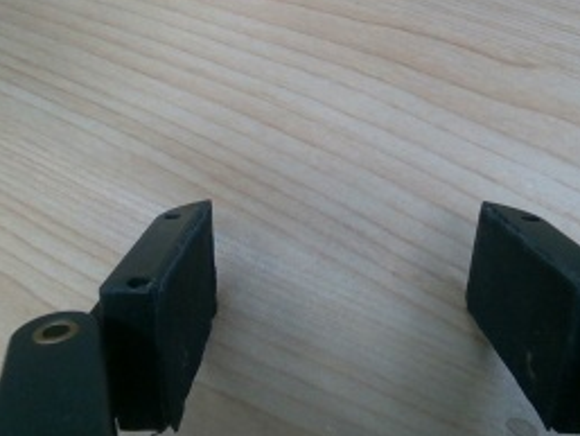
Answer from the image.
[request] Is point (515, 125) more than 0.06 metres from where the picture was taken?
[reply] Yes.
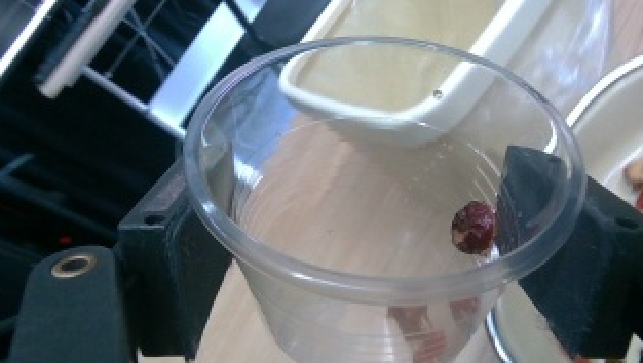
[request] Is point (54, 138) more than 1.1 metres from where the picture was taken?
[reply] Yes.
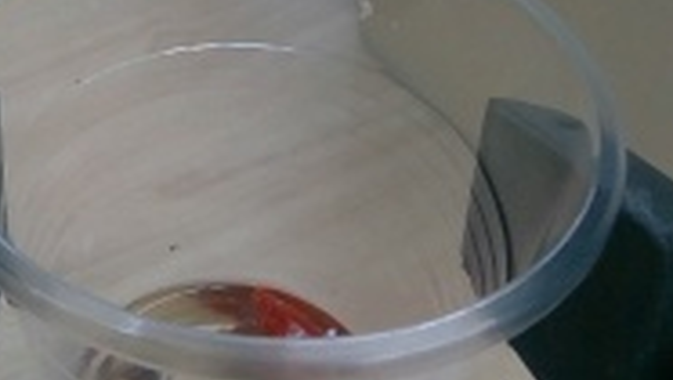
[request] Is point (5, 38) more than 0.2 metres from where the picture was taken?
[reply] No.
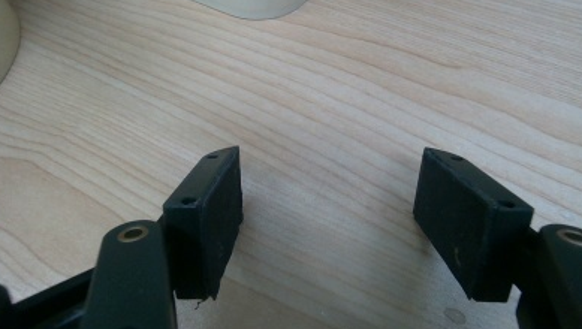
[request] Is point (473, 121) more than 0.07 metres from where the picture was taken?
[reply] Yes.
